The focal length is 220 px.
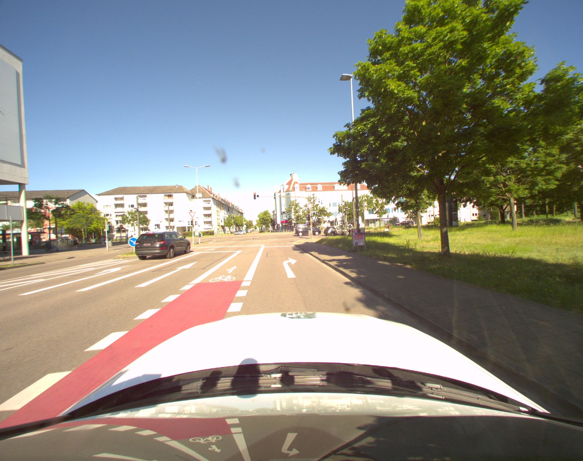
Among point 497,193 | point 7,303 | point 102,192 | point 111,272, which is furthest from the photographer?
point 102,192

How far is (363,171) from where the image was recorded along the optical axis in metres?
8.02

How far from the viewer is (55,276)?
855 centimetres

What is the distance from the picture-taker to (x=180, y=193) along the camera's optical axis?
73176mm

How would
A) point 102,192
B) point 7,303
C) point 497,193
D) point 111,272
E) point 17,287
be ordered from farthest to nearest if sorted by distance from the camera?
point 102,192 > point 497,193 > point 111,272 > point 17,287 > point 7,303

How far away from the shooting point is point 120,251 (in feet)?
77.9

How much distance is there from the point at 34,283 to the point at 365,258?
11946 mm

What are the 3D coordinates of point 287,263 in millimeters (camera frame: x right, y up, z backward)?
(-378, -1510, -9705)

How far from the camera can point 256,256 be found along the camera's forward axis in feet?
41.9

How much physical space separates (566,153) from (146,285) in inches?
1302

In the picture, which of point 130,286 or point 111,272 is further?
point 111,272

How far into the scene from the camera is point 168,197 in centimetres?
7388

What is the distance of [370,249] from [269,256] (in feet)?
18.3

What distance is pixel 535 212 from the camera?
205 ft

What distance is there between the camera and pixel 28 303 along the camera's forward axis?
5092 mm

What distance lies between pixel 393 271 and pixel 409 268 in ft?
1.81

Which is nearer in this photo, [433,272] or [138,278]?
[433,272]

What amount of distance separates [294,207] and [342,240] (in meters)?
52.5

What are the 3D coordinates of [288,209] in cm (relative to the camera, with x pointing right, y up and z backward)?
(-218, 612, -6719)

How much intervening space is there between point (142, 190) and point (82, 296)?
277ft

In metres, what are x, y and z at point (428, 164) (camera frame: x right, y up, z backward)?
(4.11, 1.98, -6.76)

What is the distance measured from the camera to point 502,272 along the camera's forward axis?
527cm

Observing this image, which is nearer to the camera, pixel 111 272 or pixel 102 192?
pixel 111 272
